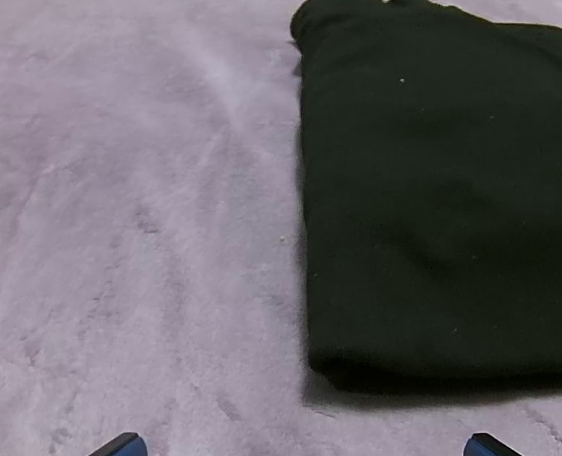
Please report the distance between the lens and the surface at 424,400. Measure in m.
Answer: 0.193 m
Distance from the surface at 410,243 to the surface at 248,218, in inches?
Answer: 3.4 in
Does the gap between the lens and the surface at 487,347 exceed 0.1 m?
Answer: yes
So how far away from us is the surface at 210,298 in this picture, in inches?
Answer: 9.1 in
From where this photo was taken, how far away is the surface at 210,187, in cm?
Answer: 27.2 cm
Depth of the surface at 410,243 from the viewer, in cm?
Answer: 19.8 cm
